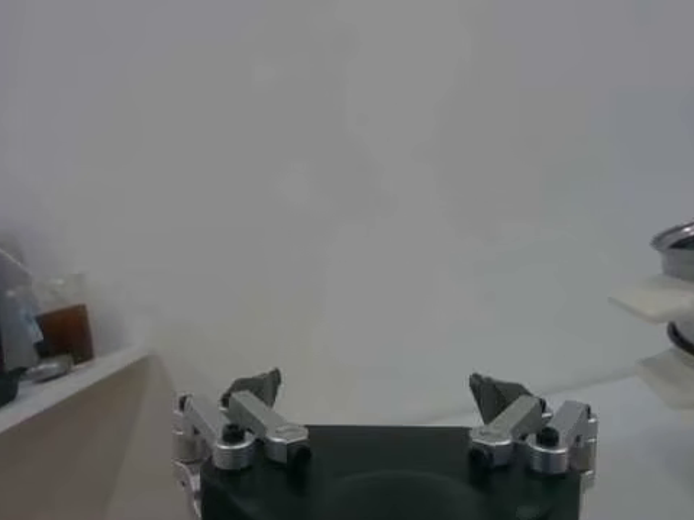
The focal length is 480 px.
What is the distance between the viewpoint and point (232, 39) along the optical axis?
2.229 ft

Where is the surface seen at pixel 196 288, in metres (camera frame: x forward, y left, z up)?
(0.718, 0.225, -0.043)

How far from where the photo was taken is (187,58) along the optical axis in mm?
689

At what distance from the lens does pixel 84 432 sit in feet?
2.491

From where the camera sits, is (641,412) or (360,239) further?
(360,239)

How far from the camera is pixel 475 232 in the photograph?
65.9 centimetres

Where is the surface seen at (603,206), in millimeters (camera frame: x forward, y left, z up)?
(635, -348, 73)

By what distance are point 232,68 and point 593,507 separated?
68.0 centimetres

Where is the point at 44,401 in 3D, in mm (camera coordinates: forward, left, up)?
(534, 338, -158)

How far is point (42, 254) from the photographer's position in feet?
2.430

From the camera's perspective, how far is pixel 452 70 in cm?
64.6

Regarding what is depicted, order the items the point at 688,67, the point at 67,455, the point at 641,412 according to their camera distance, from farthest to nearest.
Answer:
the point at 67,455 → the point at 688,67 → the point at 641,412

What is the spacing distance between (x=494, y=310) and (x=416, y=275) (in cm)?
12.0

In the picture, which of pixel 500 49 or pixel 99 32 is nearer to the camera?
pixel 500 49

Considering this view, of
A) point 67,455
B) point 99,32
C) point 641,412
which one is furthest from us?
point 67,455

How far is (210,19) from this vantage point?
68.1 cm

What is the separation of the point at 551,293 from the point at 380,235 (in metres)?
0.251

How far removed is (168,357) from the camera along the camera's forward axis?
28.88 inches

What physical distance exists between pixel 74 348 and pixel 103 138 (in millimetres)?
309

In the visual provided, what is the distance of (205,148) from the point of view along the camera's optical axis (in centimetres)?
69.6

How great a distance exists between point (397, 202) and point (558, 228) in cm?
22.3

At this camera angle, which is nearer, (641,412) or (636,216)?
(641,412)

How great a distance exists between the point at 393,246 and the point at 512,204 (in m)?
0.173
